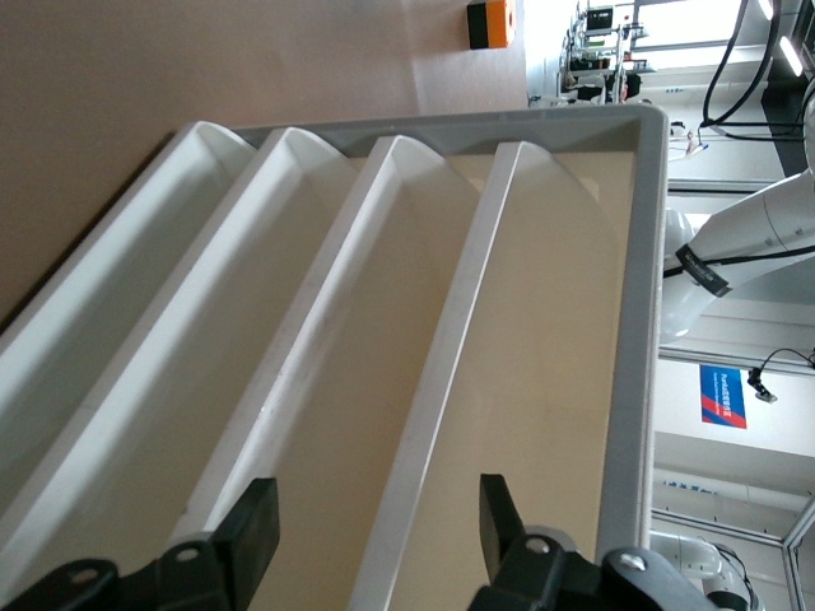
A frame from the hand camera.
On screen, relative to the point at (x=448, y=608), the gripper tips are higher.
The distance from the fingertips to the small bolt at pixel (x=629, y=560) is 8.4 cm.
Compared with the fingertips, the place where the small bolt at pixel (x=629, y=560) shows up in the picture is lower.
